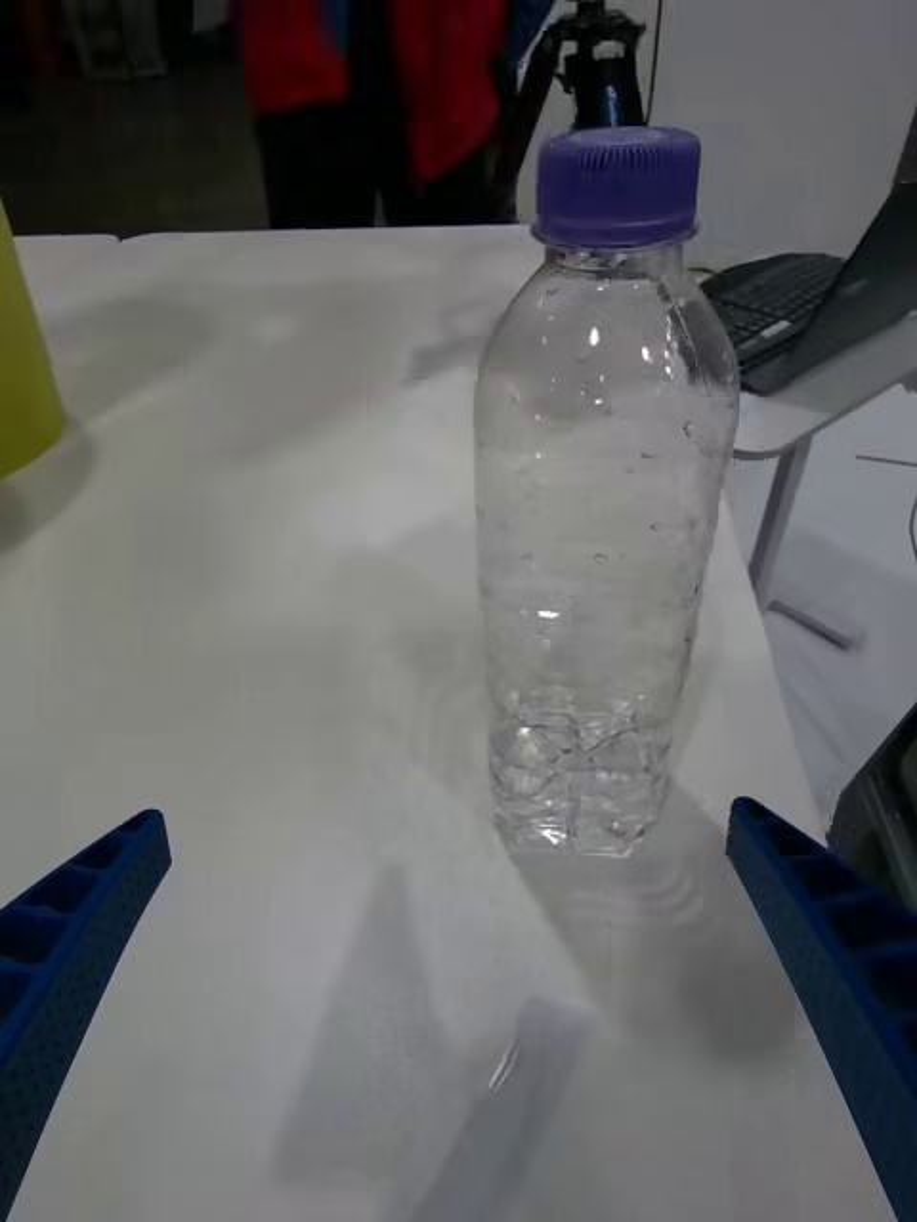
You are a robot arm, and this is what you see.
viewer distance to the bottle = 172 mm
estimated width of the bottle = 56 mm
